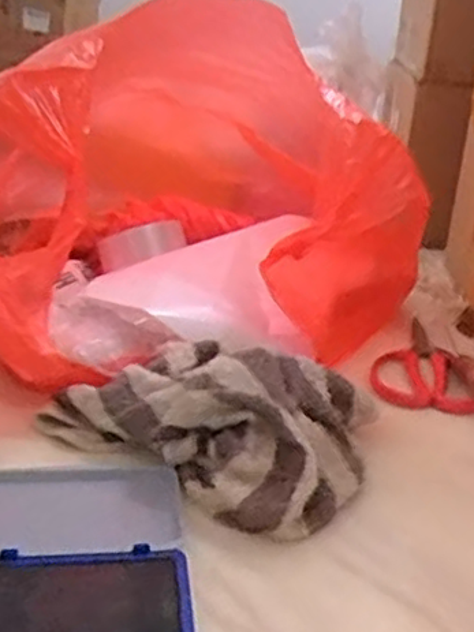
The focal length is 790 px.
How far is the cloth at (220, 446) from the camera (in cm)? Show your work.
Edges: (61, 391), (328, 523)
Physical size ≈ 21.2 cm
Size in the image = √((328 − 61)² + (523 − 391)²) = 298 px
Depth = focal length × physical size ÷ size in the image = 790 × 21.2 ÷ 298 = 56.2 cm
